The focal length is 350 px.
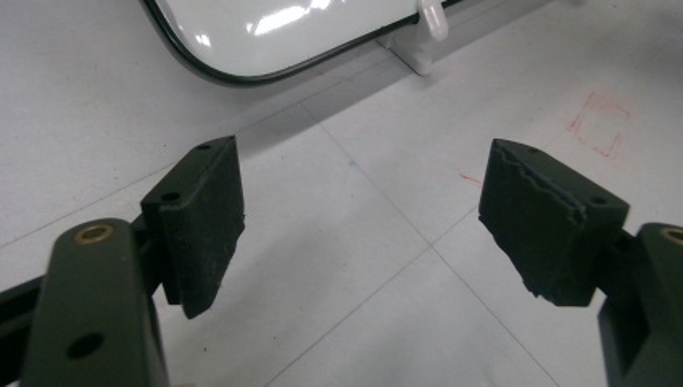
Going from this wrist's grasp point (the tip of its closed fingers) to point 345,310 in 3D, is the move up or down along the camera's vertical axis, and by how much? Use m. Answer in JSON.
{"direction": "down", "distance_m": 0.047}

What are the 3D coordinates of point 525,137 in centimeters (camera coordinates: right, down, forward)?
(9.7, -2.9, 18.3)

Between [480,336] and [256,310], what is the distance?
0.08 meters

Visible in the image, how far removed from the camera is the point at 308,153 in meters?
0.16

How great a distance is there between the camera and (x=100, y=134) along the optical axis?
5.87 inches

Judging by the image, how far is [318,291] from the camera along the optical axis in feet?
0.42

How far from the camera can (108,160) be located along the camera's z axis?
0.471ft

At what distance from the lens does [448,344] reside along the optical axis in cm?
12.6

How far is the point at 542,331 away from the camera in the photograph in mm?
133

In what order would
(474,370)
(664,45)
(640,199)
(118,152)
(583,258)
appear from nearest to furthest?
(583,258) < (474,370) < (118,152) < (640,199) < (664,45)

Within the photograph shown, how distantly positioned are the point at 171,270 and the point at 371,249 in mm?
81

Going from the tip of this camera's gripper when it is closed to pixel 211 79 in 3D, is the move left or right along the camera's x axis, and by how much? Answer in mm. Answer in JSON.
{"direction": "left", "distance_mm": 53}

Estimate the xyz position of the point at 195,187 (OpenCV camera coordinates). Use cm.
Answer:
(-3.2, -0.1, 7.8)

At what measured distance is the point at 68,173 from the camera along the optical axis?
13.8cm

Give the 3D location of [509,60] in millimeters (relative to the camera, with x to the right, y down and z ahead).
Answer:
(103, -81, 212)

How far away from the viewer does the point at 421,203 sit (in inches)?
6.07

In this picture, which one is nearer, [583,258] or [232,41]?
[583,258]

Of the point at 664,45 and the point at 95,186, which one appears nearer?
the point at 95,186

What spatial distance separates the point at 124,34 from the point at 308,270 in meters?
0.16

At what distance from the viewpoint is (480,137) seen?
178 millimetres

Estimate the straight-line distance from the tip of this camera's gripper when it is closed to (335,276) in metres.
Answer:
0.04

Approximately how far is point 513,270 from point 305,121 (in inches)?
4.44

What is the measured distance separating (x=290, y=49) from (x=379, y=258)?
91mm

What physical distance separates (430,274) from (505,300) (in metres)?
0.03

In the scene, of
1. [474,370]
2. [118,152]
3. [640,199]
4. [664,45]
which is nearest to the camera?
[474,370]

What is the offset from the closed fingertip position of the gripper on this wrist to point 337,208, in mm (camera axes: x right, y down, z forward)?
(-6, 11, 40)

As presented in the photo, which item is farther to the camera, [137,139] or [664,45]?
[664,45]
